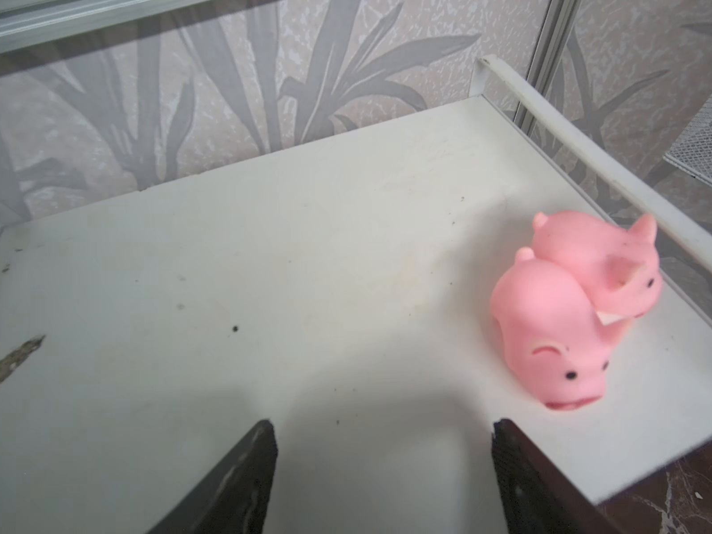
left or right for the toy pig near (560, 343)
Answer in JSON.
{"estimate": "right"}
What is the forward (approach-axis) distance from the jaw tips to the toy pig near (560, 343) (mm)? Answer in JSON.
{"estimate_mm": 7}
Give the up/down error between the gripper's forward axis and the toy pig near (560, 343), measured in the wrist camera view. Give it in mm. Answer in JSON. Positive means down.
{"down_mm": -29}
